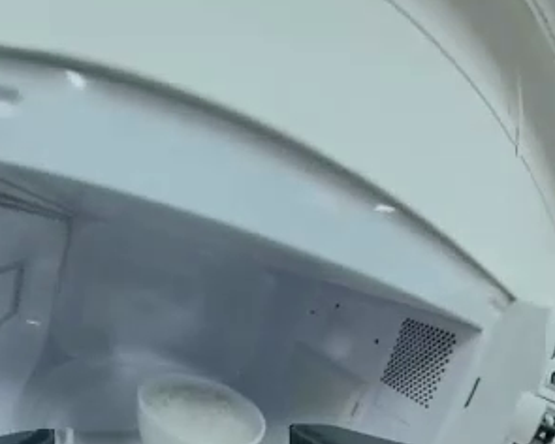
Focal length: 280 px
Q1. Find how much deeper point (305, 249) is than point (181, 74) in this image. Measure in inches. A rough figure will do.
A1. 1 inch

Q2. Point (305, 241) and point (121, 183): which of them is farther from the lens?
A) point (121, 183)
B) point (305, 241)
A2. B

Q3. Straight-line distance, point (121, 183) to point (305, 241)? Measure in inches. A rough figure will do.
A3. 2 inches

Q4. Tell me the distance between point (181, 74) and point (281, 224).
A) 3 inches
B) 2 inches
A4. B

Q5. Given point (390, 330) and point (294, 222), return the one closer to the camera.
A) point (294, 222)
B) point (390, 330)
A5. A

